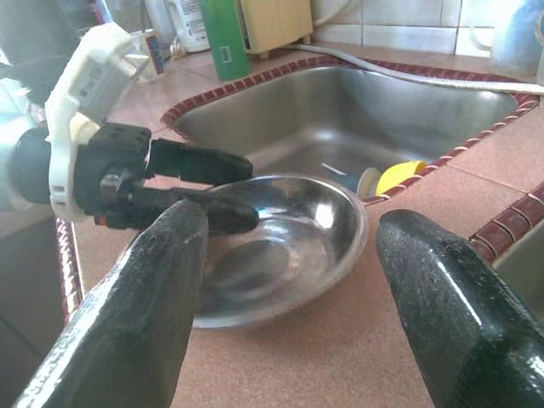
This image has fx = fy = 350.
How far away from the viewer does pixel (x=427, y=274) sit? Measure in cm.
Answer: 7.3 centimetres
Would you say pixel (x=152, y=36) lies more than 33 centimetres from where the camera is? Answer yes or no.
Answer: yes
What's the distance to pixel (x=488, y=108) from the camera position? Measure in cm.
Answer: 40.0 centimetres
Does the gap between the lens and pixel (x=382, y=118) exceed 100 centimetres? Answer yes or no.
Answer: no
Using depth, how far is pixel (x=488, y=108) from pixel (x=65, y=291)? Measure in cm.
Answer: 46.7 centimetres
